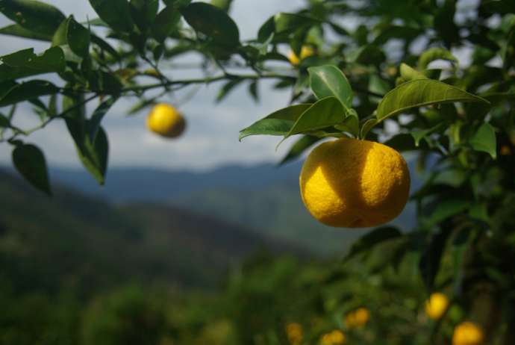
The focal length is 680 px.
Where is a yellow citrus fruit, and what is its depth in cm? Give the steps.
Location: (354, 183)
Endpoints: (300, 181), (409, 185)
Apparent size = sqrt((409 - 300)^2 + (185 - 181)^2) = 109 px
Physical size ≈ 6.7 cm
Depth = focal length * physical size / apparent size = 680 * 6.7 / 109 = 41.8 cm
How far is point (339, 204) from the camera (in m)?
0.420
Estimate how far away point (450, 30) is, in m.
0.558
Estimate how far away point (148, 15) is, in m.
0.492
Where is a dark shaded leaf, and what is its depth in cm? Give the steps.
Location: (275, 122)
Endpoints: (239, 137), (310, 105)
Apparent size = sqrt((310 - 239)^2 + (137 - 105)^2) = 78 px
Physical size ≈ 4.5 cm
Depth = focal length * physical size / apparent size = 680 * 4.5 / 78 = 39.2 cm
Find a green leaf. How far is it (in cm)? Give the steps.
Location: (422, 97)
Endpoints: (380, 103), (486, 100)
Apparent size = sqrt((486 - 380)^2 + (103 - 100)^2) = 106 px
Physical size ≈ 6.1 cm
Depth = focal length * physical size / apparent size = 680 * 6.1 / 106 = 39.1 cm
